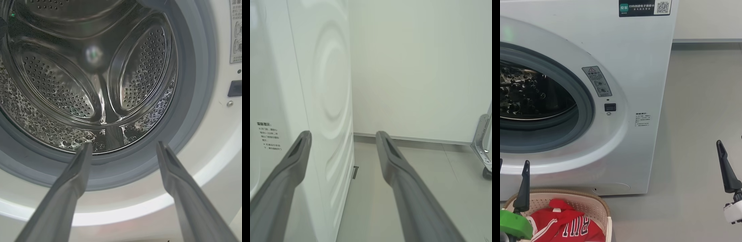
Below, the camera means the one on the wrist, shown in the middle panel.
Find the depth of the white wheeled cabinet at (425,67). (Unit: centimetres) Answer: 78.3 centimetres
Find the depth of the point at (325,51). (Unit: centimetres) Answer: 33.7 centimetres
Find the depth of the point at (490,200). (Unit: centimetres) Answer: 69.4 centimetres
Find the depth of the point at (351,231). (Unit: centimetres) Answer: 52.7 centimetres
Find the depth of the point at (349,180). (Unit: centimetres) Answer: 69.8 centimetres
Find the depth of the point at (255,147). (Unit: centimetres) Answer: 22.1 centimetres
